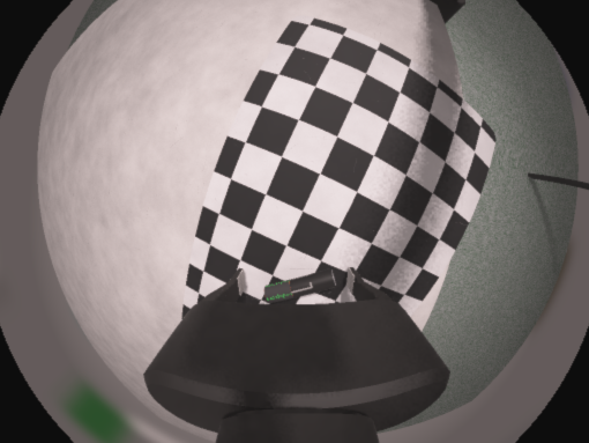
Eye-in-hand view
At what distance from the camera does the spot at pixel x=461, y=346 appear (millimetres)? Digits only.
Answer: 1197
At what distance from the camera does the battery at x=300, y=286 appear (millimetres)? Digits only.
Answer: 164
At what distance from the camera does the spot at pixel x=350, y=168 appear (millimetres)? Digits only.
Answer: 152
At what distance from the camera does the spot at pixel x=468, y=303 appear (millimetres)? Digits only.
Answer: 1065
